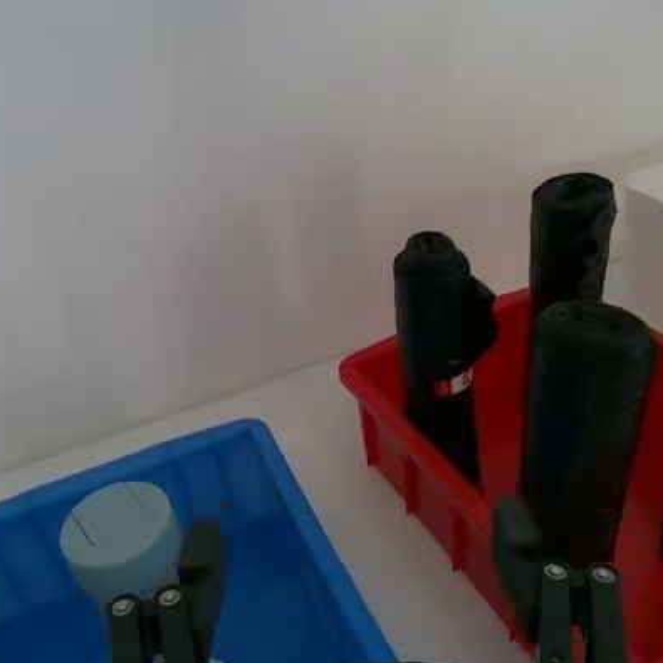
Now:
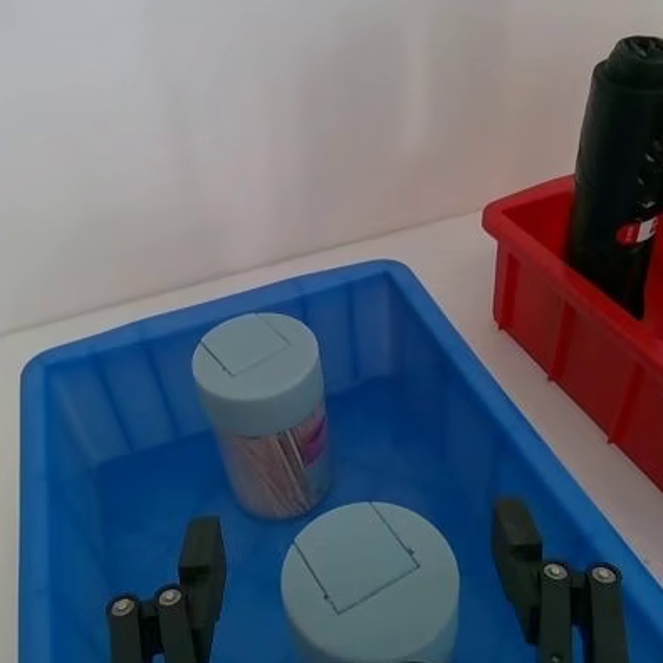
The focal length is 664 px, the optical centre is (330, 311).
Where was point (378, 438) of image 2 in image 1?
[250, 580]
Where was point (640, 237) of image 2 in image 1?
[454, 390]
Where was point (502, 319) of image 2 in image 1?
[369, 456]
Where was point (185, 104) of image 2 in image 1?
[77, 287]
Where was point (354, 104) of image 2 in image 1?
[232, 272]
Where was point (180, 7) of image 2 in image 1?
[66, 211]
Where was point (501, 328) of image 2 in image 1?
[370, 464]
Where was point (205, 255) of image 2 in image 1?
[107, 411]
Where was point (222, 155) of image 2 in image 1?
[115, 325]
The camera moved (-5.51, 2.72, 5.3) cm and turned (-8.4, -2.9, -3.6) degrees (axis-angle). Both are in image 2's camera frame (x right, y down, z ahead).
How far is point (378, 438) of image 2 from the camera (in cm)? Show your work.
Same point in image 1: (250, 580)
Lens distortion: small
With the camera's turn undone = (250, 580) rotated by (8.4, 2.9, 3.6) degrees = (274, 467)
Parallax in x = 274 − 378 = -104 px
Pixels from centre = 274 − 330 = -56 px
Depth = (focal length × move right − pixels from centre × move ahead) / parallax = (664 × (-5.51) − (-56) × 5.3) / (-104) = (-3658.64 − (-296.8)) / (-104) = -3361.84 / (-104) = 32.3 cm
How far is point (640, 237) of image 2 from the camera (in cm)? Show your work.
Same point in image 1: (454, 390)
Lens distortion: small
With the camera's turn undone = (454, 390) rotated by (8.4, 2.9, 3.6) degrees = (486, 301)
Parallax in x = 486 − 640 = -154 px
Pixels from centre = 486 − 330 = 156 px
Depth = (focal length × move right − pixels from centre × move ahead) / parallax = (664 × (-5.51) − 156 × 5.3) / (-154) = (-3658.64 − 826.8) / (-154) = -4485.44 / (-154) = 29.1 cm
